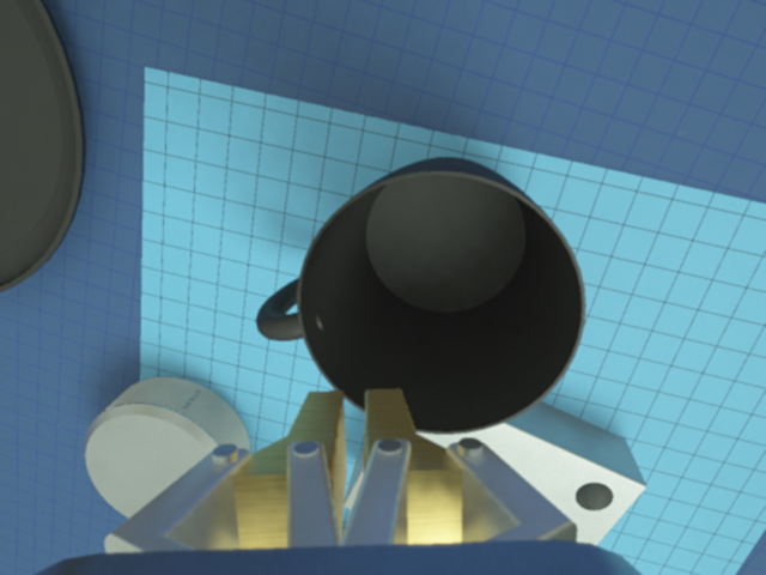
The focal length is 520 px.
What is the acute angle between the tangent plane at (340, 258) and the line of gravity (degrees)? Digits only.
5

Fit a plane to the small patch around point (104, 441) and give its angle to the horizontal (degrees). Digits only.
0

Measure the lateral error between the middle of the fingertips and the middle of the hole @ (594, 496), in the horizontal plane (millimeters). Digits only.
136

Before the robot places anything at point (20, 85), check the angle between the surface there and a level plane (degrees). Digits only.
0

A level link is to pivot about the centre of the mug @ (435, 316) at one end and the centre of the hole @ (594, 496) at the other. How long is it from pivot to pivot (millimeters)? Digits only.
136

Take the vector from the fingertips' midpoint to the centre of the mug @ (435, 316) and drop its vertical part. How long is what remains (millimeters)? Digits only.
22

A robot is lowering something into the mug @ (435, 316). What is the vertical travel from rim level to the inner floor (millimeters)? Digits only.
85

